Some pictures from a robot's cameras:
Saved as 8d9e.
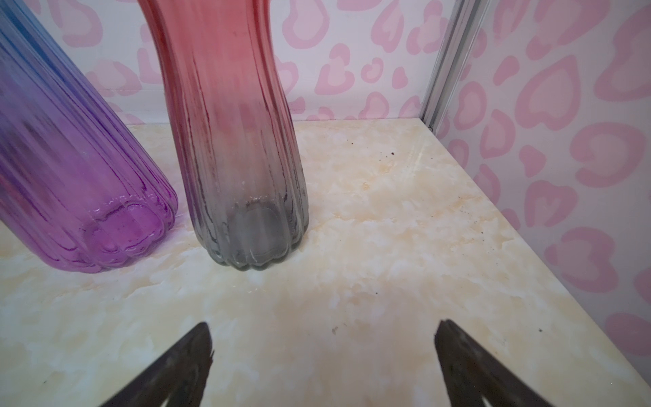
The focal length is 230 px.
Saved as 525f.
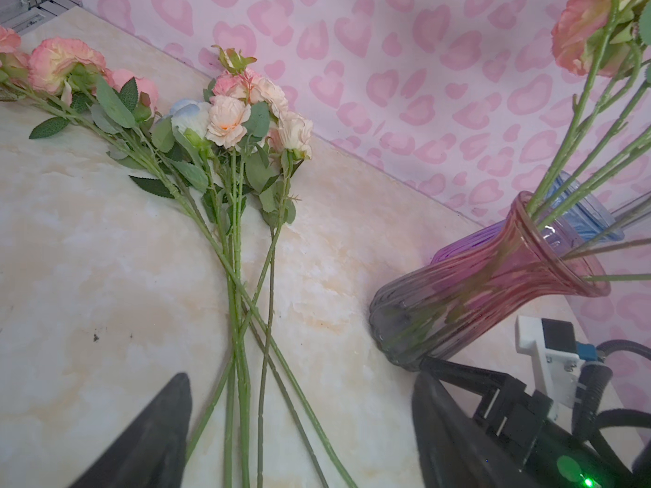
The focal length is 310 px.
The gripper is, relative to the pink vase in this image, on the left.
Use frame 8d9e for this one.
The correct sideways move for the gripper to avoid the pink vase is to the right.
